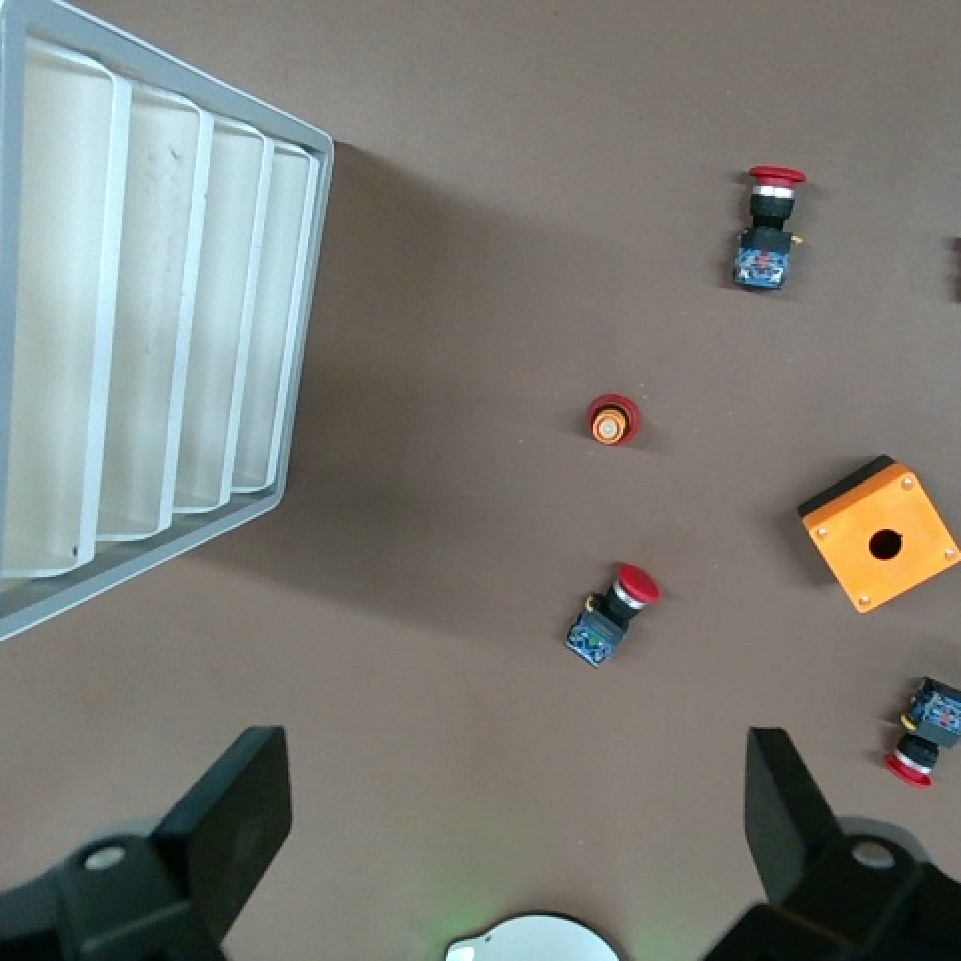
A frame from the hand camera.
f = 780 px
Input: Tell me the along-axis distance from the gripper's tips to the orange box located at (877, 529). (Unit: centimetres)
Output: 35.8 cm.
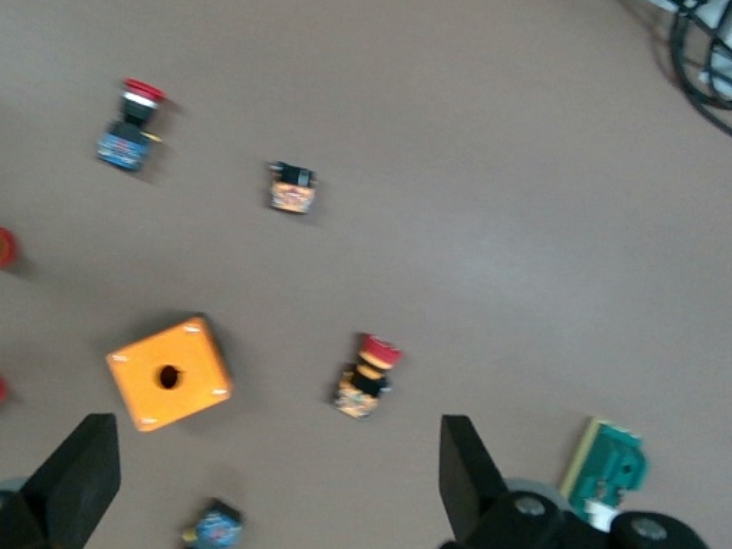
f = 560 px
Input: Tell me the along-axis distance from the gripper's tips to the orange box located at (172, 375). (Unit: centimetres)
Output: 31.0 cm.
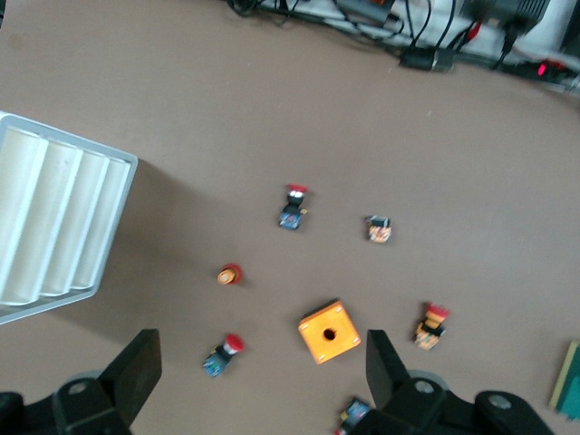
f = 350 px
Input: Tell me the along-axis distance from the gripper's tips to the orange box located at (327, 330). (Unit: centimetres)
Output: 40.9 cm.
